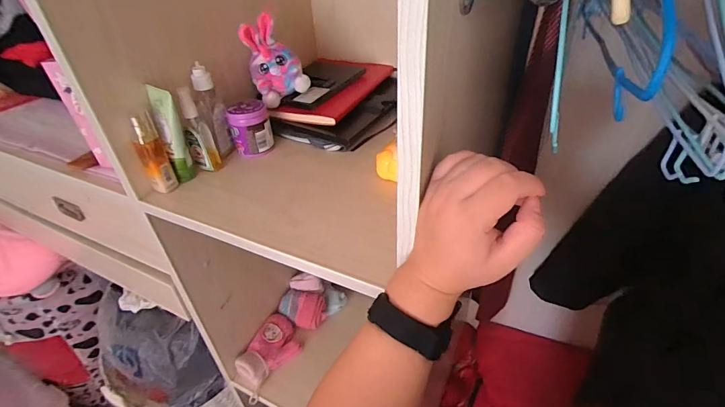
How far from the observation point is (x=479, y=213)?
26.4 cm

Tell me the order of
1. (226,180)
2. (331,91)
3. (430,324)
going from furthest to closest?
(331,91) > (226,180) > (430,324)

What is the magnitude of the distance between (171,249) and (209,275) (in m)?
0.123

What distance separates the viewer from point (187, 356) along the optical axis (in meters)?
0.809

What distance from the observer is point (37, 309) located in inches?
37.45

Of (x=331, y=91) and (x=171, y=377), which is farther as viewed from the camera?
(x=171, y=377)

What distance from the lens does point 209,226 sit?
51.2 cm

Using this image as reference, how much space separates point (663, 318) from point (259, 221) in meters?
0.581

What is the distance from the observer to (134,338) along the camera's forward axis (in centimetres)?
83.5

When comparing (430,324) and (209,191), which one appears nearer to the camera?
(430,324)

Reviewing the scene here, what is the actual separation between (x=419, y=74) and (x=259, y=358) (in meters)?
0.796

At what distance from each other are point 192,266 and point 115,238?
194 mm

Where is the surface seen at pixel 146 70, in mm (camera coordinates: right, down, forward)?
(-283, -175, 505)

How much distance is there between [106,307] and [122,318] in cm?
7.0

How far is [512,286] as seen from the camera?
1015 mm

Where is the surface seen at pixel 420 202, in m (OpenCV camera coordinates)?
(0.047, -0.001, 0.313)

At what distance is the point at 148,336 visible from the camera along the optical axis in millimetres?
856

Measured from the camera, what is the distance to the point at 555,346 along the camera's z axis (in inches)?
37.28

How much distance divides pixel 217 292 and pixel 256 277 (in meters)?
0.147

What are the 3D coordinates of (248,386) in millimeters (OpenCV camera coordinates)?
(-246, 396, 834)

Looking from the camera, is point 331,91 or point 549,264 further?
point 549,264

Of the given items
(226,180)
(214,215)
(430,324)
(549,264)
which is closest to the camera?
(430,324)

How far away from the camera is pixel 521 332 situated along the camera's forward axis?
1.030 meters
